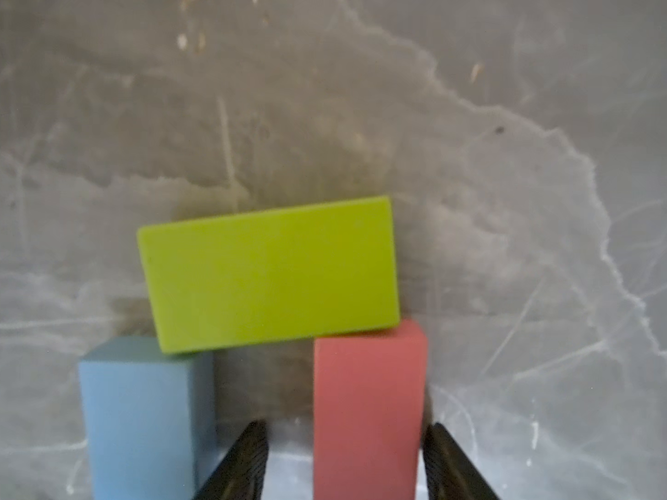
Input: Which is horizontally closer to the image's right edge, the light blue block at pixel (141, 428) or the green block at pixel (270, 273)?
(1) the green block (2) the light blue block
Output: 1
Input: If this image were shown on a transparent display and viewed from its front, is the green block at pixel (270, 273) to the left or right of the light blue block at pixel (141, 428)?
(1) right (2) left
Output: 1
